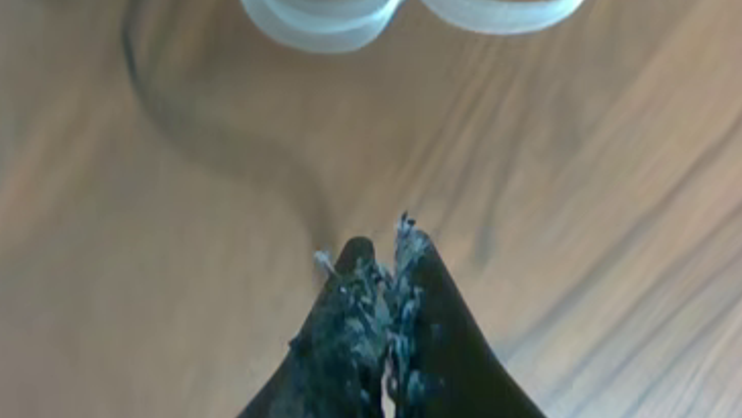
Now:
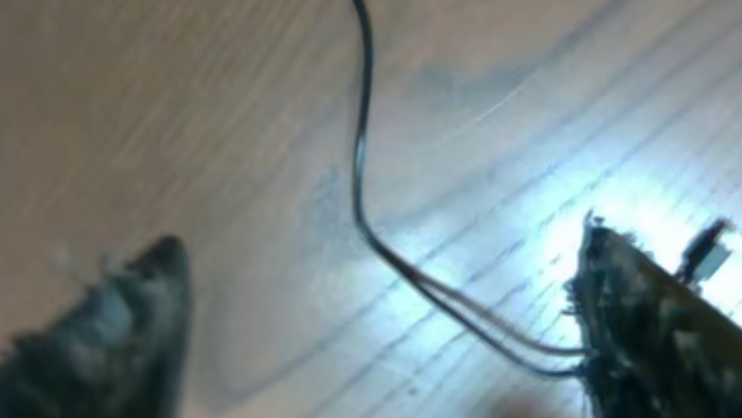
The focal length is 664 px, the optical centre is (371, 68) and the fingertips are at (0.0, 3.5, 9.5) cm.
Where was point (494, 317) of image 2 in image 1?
out of view
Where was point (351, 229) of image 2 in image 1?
out of view
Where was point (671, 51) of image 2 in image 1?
[632, 330]
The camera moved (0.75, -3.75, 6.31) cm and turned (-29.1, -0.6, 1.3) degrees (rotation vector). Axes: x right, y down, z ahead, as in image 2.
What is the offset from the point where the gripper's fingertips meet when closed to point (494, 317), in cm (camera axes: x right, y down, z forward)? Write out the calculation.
Match in image 1: out of view, so can't triangulate
Depth ≈ 27.6 cm
Right of the camera = (x − centre x) × depth ÷ focal length = (494 − 371) × 27.6 ÷ 664 = 5.1 cm
Down from the camera = (y − centre y) × depth ÷ focal length = (317 − 68) × 27.6 ÷ 664 = 10.4 cm
From the fingertips = (right, down, depth) − fingertips = (5.1, 10.4, 27.6) − (0.0, 3.5, 9.5) = (5.1, 6.9, 18.1) cm
If I closed now, would that point be between the fingertips? no
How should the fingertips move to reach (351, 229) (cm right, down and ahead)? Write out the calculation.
Match in image 1: out of view, so can't triangulate
Depth ≈ 27.4 cm
Right of the camera = (x − centre x) × depth ÷ focal length = (351 − 371) × 27.4 ÷ 664 = -0.8 cm
Down from the camera = (y − centre y) × depth ÷ focal length = (229 − 68) × 27.4 ÷ 664 = 6.6 cm
From the fingertips = (right, down, depth) − fingertips = (-0.8, 6.6, 27.4) − (0.0, 3.5, 9.5) = (-0.8, 3.1, 17.9) cm
If I closed now, would that point be between the fingertips? no
